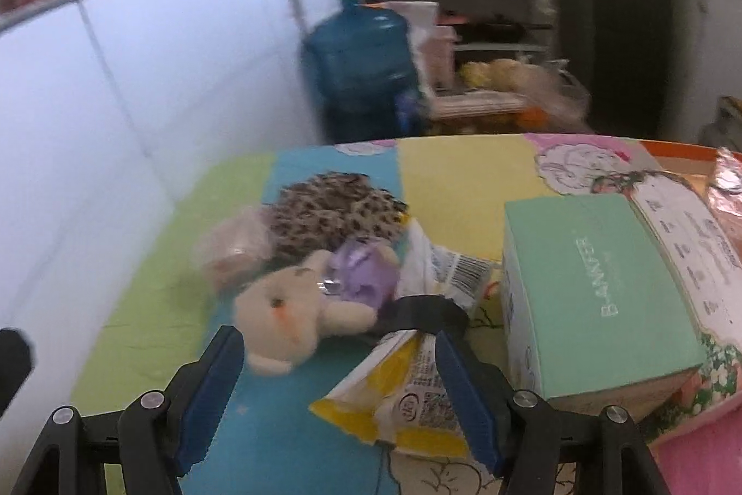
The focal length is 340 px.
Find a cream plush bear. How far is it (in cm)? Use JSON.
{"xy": [289, 312], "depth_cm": 15.0}
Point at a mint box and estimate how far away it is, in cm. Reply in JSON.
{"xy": [594, 295], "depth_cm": 8.7}
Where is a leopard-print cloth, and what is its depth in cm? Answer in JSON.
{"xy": [338, 208], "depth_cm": 23.3}
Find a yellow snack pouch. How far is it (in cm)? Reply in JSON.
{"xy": [398, 405], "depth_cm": 12.1}
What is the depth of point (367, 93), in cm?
77.0
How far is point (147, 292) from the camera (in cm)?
25.0
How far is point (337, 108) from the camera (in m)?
0.826
